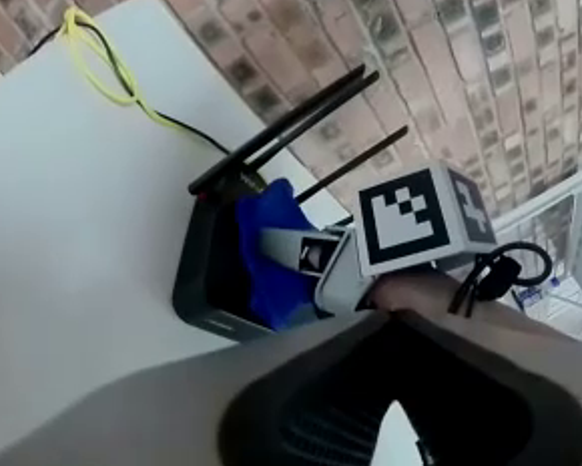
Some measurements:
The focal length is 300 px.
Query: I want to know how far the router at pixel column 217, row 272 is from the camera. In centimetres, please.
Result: 26.6 cm or so.
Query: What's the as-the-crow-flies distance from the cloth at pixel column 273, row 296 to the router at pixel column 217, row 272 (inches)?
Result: Best guess: 2.0 in.
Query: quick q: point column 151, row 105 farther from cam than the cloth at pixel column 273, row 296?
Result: yep
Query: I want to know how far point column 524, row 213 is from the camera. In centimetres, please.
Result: It's about 72.9 cm away.
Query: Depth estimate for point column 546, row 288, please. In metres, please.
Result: Maybe 0.927 m.
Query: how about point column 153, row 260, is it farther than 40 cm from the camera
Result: nope
